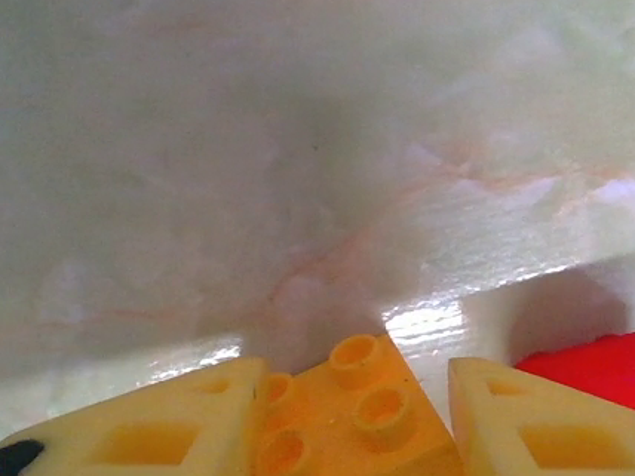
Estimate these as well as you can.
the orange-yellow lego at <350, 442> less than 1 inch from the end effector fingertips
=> Yep
